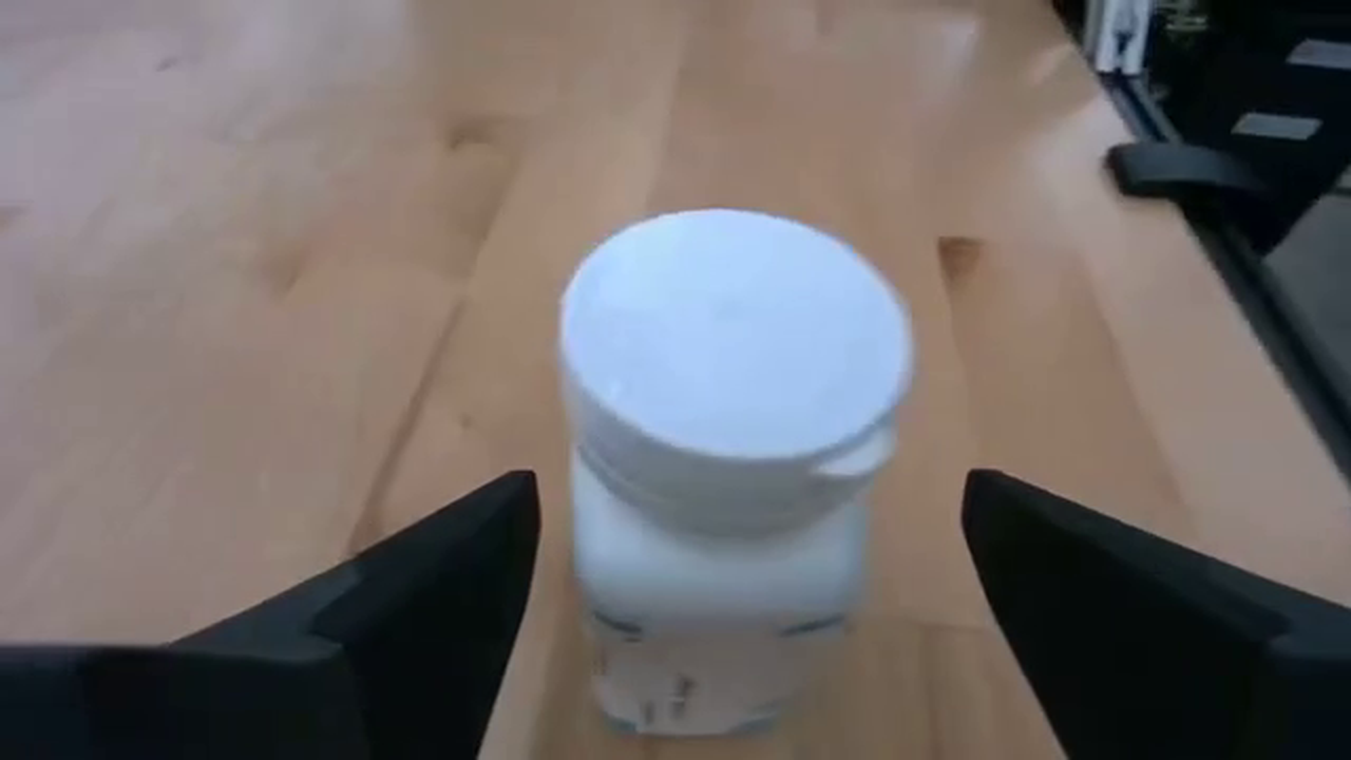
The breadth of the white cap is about 1.4 inches.
